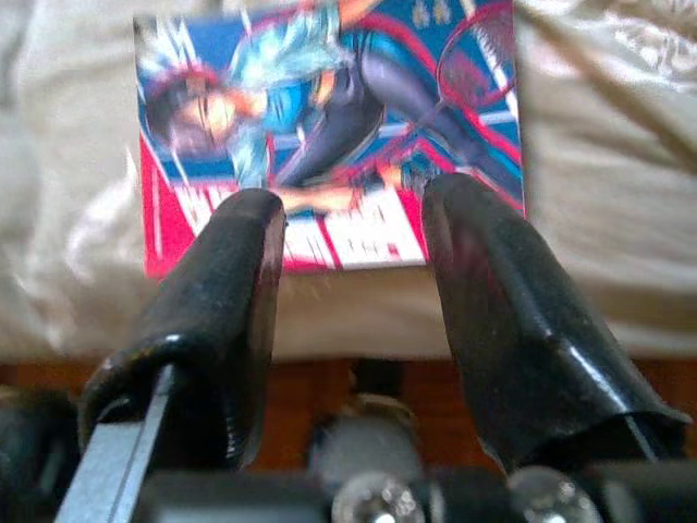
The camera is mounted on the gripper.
What's the z-distance of the comic book located at <328, 142> from the camera, in centimetres?
Answer:
about 24.5 cm
Determine whether point <119, 131> is positioned at a distance of less than 13 cm from the camera.
Answer:
nope
Depth of point <484, 163> from the viewer, in centimetres?
Answer:
about 23.1 cm
